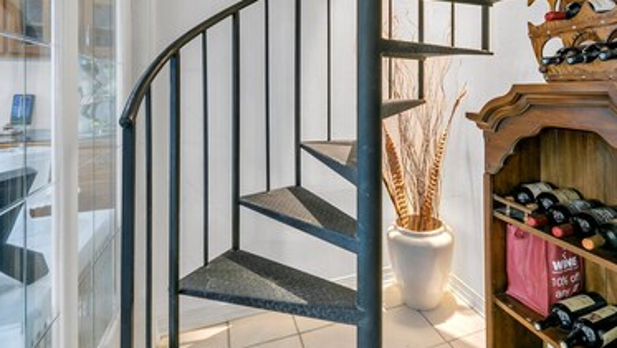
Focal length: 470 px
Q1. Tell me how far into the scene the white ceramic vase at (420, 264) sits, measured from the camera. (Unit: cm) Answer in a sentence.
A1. The white ceramic vase at (420, 264) has a depth from the camera of 225.9 cm.

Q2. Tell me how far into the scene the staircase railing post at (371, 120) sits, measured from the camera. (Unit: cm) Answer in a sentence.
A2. The staircase railing post at (371, 120) has a depth from the camera of 154.5 cm.

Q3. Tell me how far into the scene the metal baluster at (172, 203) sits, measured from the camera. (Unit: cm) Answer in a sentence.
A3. The metal baluster at (172, 203) has a depth from the camera of 158.9 cm.

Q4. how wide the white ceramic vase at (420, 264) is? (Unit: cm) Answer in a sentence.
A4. To fit around the white ceramic vase at (420, 264), the fingers should spread 28.0 cm.

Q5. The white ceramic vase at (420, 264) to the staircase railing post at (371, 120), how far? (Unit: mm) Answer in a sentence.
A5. The vector from the white ceramic vase at (420, 264) to the staircase railing post at (371, 120) has a length of 1034 mm.

